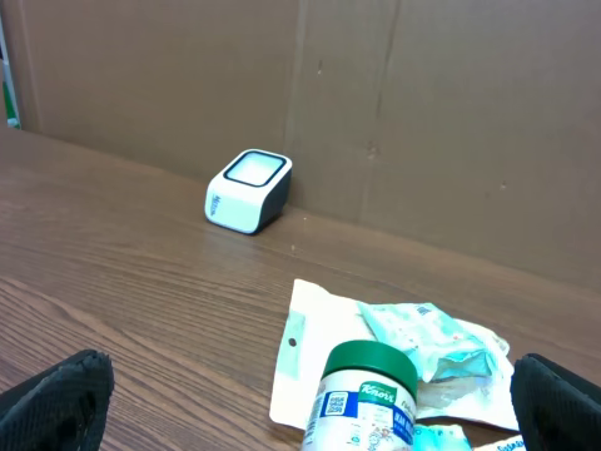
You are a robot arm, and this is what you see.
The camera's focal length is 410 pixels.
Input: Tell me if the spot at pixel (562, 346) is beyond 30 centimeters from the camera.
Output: Yes.
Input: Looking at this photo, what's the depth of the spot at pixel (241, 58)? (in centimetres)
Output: 65.2
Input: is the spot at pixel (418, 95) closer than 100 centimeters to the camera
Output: Yes.
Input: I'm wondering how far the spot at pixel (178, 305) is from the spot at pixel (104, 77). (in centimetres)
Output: 59.0
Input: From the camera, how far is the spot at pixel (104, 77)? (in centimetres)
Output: 79.9
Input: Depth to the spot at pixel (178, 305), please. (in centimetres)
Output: 41.6
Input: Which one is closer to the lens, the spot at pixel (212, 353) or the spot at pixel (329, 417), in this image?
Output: spot at pixel (329, 417)
